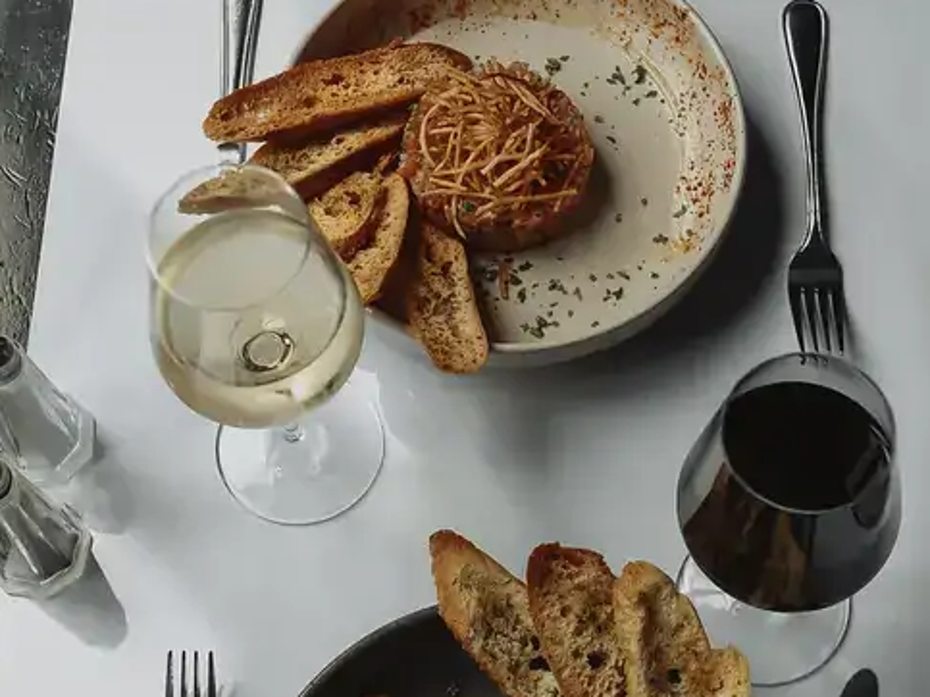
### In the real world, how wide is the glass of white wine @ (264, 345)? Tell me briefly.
Around 0.083 meters, I'd say.

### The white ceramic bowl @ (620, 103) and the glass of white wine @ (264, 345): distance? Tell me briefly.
0.237 meters or so.

